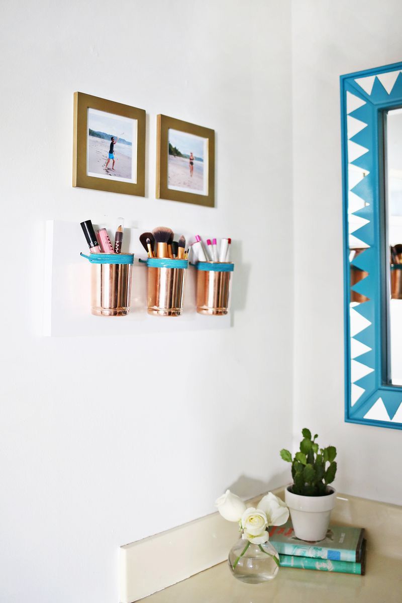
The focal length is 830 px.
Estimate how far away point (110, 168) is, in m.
1.299
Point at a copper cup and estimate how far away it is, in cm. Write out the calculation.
Pixel: (166, 286)
Endpoints: (165, 315), (167, 259)
Span in pixels = sqrt((167 - 165)**2 + (315 - 259)**2) = 56 px
True span ~ 8.9 cm
Distance = focal length * true span / span in pixels = 830 * 8.9 / 56 = 131.9 cm
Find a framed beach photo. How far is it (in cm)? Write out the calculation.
Pixel: (108, 145)
Endpoints: (95, 97), (121, 192)
Span in pixels = sqrt((121 - 95)**2 + (192 - 97)**2) = 98 px
True span ~ 15.3 cm
Distance = focal length * true span / span in pixels = 830 * 15.3 / 98 = 129.6 cm
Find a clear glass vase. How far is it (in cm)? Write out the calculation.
Pixel: (253, 561)
Endpoints: (228, 557), (278, 567)
Span in pixels = sqrt((278 - 228)**2 + (567 - 557)**2) = 51 px
True span ~ 8.5 cm
Distance = focal length * true span / span in pixels = 830 * 8.5 / 51 = 138.3 cm
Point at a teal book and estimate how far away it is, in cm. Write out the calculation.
Pixel: (320, 549)
Endpoints: (269, 540), (361, 545)
Span in pixels = sqrt((361 - 269)**2 + (545 - 540)**2) = 92 px
True span ~ 15.9 cm
Distance = focal length * true span / span in pixels = 830 * 15.9 / 92 = 143.4 cm
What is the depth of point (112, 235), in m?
1.294
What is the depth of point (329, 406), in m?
1.604
